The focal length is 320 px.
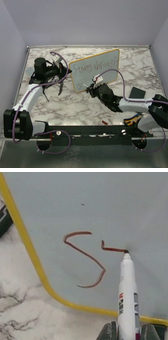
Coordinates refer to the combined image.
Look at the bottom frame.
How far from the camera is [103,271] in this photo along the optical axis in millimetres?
220

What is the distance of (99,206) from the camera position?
18.2cm

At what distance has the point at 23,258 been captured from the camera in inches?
12.82

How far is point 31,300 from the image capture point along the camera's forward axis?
0.986 feet

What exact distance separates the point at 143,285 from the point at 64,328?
0.305 ft

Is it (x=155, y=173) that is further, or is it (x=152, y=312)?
(x=152, y=312)

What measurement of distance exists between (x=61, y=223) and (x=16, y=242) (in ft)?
0.479

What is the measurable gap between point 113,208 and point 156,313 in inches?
3.78

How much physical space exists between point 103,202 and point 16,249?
0.571ft

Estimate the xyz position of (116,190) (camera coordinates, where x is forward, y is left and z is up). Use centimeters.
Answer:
(17.0, -1.7, 3.4)

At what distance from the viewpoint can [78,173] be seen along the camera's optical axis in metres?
0.171

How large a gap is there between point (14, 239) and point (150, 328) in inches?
9.22

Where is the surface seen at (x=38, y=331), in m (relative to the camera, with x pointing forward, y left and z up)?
(0.283, 0.039, -0.065)

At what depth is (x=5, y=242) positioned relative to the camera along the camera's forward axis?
34.2 centimetres

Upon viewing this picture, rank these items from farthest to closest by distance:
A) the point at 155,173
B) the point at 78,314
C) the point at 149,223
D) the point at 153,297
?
the point at 78,314 → the point at 153,297 → the point at 149,223 → the point at 155,173

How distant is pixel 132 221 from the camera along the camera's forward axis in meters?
0.180

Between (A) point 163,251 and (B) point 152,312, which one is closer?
(A) point 163,251

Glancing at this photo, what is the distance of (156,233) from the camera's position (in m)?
0.180

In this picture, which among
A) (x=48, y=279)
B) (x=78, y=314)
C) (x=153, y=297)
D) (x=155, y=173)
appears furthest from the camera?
(x=78, y=314)

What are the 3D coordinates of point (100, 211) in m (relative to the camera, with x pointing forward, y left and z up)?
(0.183, -0.010, 0.025)

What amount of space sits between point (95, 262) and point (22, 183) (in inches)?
2.60

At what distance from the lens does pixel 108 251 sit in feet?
0.671

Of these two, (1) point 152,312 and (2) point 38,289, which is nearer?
(1) point 152,312
